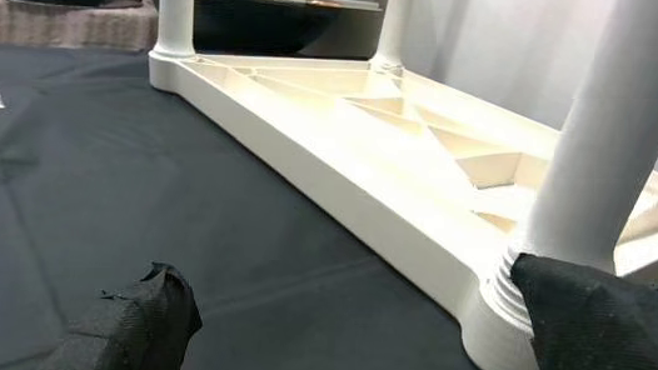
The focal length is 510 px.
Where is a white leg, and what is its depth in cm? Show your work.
Position in the image: (654, 50)
Edge pixels: (562, 140), (646, 179)
Size in pixels = √((646 - 562)² + (179 - 140)²) = 93 px
Actual size ≈ 3.5 cm
Distance from the camera = focal length · actual size / size in pixels = 510 · 3.5 / 93 = 19.2 cm
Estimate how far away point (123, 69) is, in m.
0.610
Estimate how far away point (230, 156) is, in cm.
43.3
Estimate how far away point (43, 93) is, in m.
0.487
